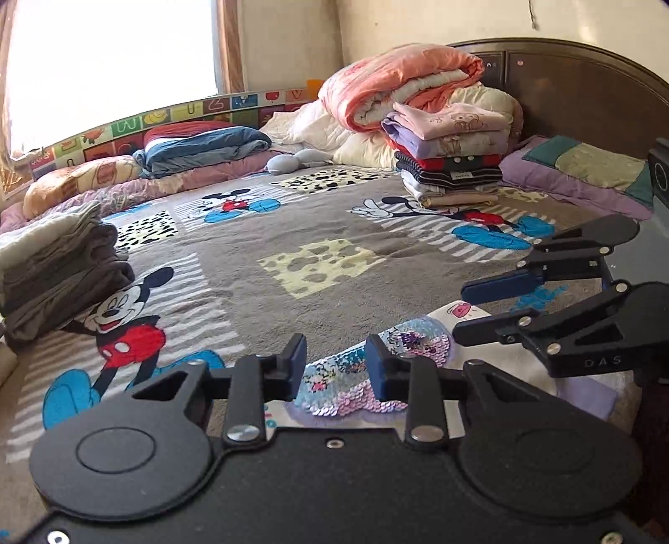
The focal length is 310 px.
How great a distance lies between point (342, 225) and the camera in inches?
21.59

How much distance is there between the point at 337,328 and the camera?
294mm

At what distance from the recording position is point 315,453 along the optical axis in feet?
0.177

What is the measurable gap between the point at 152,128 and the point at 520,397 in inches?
69.56

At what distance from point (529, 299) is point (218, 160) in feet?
4.027

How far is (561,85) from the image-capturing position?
2.483 ft

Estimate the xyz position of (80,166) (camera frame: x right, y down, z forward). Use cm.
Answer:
(-115.9, -46.4, 99.6)

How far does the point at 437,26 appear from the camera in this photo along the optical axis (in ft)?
3.744

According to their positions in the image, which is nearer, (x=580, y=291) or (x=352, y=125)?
(x=580, y=291)

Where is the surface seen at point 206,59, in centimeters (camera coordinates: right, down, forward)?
(-76.8, -124.5, 142.3)

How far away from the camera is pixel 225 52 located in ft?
4.565

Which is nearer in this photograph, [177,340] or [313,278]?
[177,340]

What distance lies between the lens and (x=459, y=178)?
58.0 cm

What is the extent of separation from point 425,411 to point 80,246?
1.650 feet

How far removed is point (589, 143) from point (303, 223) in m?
1.013

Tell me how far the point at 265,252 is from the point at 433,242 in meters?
0.255

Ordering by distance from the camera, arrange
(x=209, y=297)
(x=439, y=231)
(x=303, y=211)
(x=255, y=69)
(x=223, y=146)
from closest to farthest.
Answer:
(x=209, y=297), (x=439, y=231), (x=303, y=211), (x=223, y=146), (x=255, y=69)

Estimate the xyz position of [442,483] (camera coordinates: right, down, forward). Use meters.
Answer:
(0.019, 0.039, 0.045)

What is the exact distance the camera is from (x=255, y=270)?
16.51 inches

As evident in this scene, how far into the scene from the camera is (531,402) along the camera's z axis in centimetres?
6.6

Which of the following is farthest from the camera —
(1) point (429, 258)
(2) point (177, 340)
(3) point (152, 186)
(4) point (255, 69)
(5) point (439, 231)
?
(4) point (255, 69)

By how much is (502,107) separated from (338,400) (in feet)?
3.447

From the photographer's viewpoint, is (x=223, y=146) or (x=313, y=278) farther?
(x=223, y=146)
